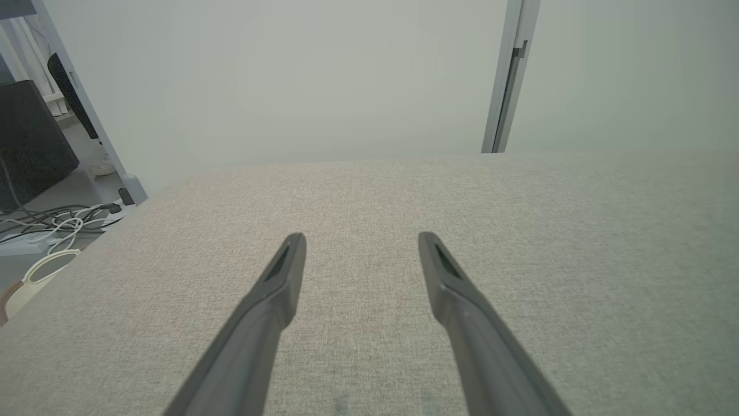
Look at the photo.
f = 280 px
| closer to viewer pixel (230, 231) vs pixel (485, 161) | pixel (230, 231) |
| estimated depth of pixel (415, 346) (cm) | 17.9 |
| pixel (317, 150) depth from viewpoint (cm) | 73.1 |
